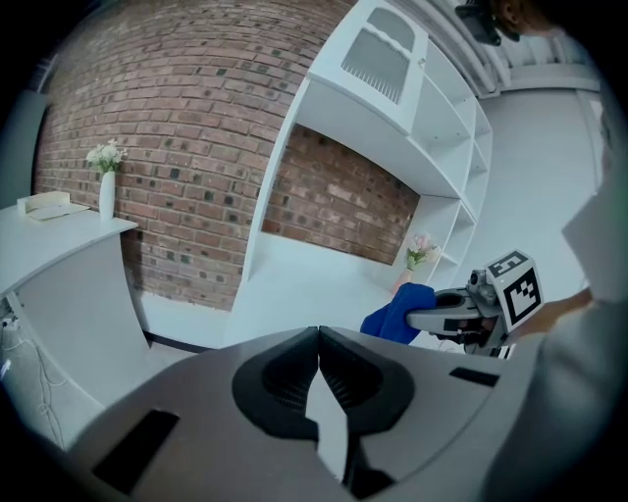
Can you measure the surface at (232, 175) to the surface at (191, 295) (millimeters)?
The distance is about 610 mm.

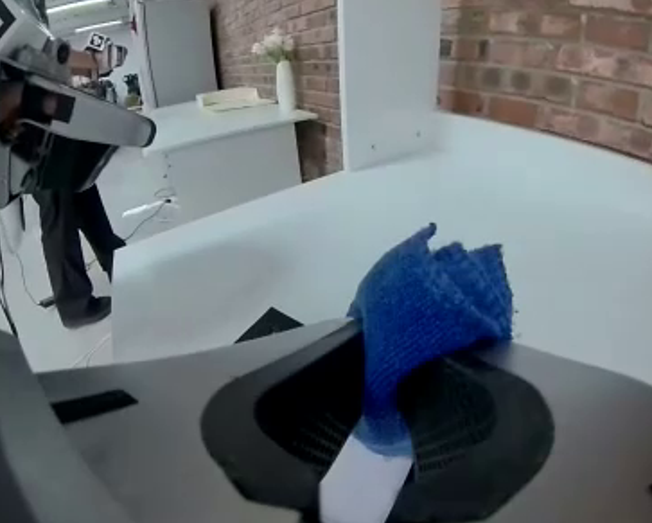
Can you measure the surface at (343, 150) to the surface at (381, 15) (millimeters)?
The distance is about 231 mm.

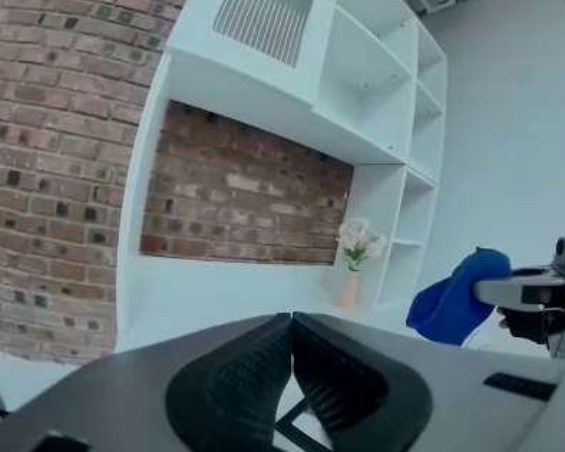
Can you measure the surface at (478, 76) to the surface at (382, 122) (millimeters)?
The distance is about 858 mm.

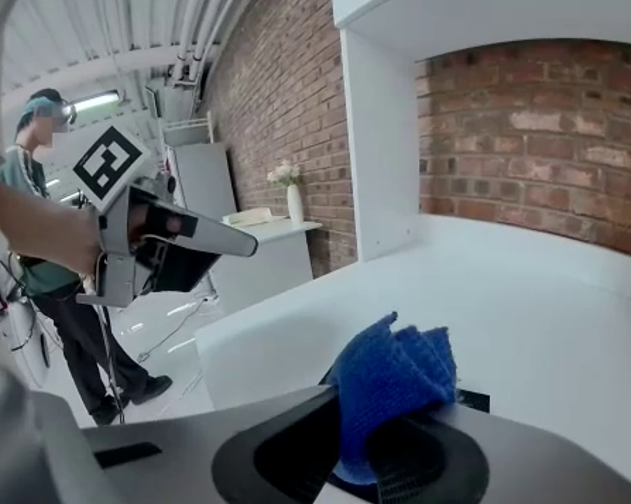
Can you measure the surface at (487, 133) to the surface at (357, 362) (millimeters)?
The distance is about 625 mm.

